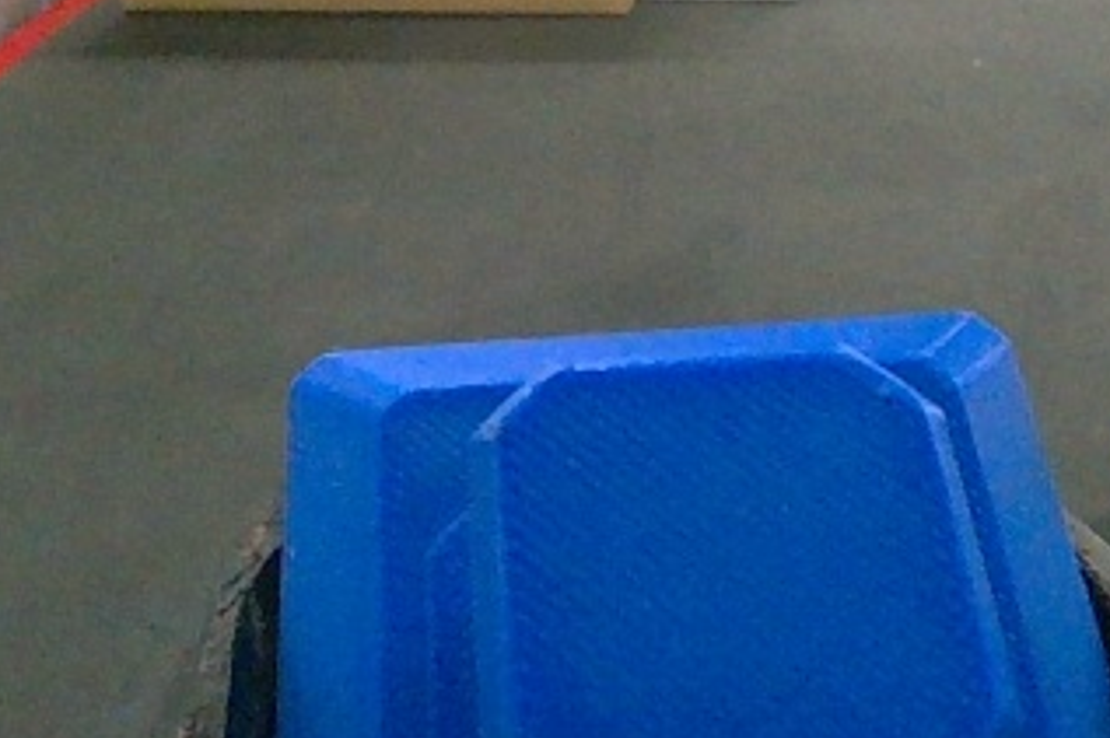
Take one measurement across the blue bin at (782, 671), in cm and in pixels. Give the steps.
Real size ~ 4.4 cm
Edge pixels: (281, 671), (1104, 671)
Size in pixels = 1104 - 281 = 823 px
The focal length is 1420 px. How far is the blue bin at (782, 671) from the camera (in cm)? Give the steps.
Distance = focal length * real size / size in pixels = 1420 * 4.4 / 823 = 7.6 cm
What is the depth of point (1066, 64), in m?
1.053
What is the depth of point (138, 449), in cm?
64.7
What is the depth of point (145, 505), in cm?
60.6
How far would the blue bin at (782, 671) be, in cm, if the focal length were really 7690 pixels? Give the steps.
Distance = focal length * real size / size in pixels = 7690 * 4.4 / 823 = 41.1 cm
